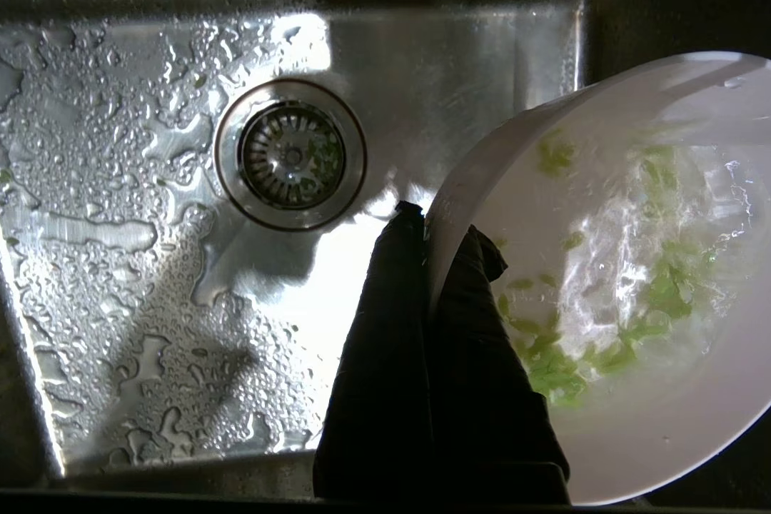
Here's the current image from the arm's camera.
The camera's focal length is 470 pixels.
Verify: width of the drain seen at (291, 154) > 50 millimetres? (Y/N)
Y.
